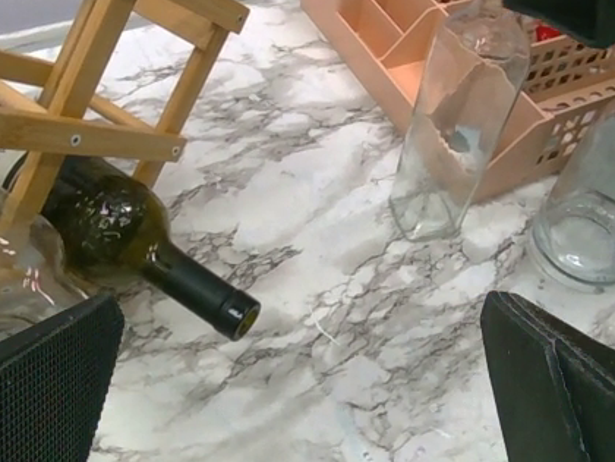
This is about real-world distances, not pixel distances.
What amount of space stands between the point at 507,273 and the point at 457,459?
6.57 inches

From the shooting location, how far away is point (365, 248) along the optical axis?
531mm

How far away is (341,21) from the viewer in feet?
2.132

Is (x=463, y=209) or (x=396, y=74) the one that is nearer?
(x=463, y=209)

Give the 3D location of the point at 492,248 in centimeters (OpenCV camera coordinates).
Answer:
(16.0, 1.5, 54.1)

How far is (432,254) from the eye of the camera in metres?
0.532

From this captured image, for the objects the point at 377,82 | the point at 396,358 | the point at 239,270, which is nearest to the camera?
the point at 396,358

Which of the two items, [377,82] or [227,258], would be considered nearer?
[227,258]

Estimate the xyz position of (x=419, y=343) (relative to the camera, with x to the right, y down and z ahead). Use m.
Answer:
(0.086, 0.086, 0.483)

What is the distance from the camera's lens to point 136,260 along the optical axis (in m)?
0.402

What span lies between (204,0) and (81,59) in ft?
0.301

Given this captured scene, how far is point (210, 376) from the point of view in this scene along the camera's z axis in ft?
1.495

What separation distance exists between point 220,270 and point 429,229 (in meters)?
0.177

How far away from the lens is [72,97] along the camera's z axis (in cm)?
36.0

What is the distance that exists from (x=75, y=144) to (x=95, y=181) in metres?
0.043

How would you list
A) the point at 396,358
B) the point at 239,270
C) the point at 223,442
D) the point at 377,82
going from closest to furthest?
the point at 223,442 → the point at 396,358 → the point at 239,270 → the point at 377,82

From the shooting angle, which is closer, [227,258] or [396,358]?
[396,358]

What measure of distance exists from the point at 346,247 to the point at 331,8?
27.6 centimetres

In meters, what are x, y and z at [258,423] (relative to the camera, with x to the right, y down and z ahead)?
(-0.033, 0.132, 0.438)

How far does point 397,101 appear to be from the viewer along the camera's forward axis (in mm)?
600

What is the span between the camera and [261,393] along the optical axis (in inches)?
17.74

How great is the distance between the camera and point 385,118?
2.051 feet

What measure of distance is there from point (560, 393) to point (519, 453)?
2.8 centimetres
